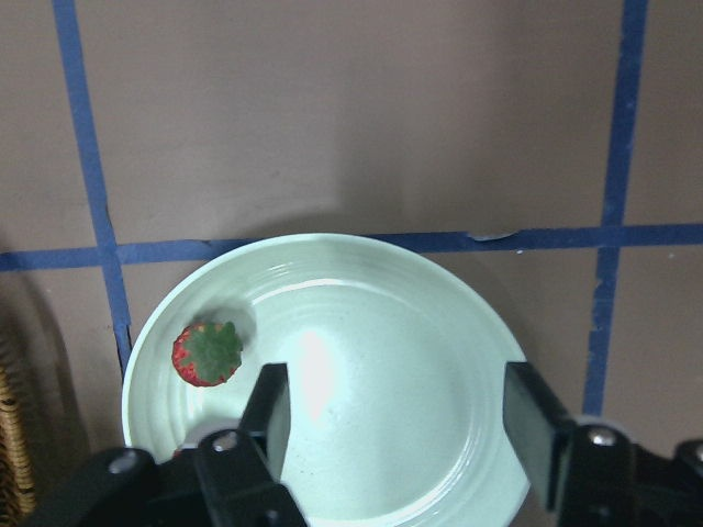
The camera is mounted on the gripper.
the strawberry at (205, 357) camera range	224 millimeters
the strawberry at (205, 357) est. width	29 millimeters
